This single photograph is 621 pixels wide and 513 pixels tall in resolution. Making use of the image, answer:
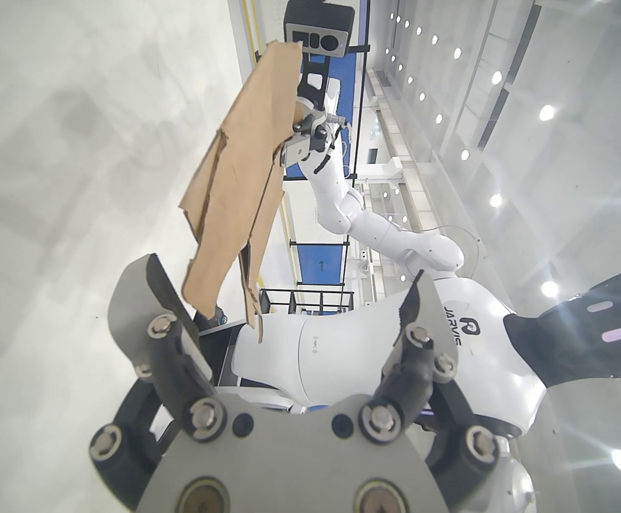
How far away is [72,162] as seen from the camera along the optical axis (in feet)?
0.58

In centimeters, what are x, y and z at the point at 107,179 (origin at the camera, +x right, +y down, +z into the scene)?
(-20.2, -7.7, 21.3)

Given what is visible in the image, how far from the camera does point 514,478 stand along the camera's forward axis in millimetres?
318

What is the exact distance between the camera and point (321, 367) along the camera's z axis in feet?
1.66

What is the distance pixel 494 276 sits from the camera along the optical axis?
416.9cm

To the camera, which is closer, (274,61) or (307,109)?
(274,61)

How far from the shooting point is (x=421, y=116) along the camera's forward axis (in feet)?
18.80

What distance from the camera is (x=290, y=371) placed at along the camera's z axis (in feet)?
1.72

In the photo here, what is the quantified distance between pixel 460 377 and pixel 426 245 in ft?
1.04

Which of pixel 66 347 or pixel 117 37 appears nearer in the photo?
pixel 66 347

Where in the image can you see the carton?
(242, 183)

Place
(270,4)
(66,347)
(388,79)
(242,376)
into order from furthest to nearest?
(388,79) > (270,4) > (242,376) > (66,347)

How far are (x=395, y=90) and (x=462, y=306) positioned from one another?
7.64 m

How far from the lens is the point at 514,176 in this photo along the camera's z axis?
12.422ft

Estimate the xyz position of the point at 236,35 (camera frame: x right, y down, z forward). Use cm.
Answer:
(-64.6, -194.5, 194.7)

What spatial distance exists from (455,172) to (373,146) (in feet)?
7.04

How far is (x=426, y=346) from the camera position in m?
0.08

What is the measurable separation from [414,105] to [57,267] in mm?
7358
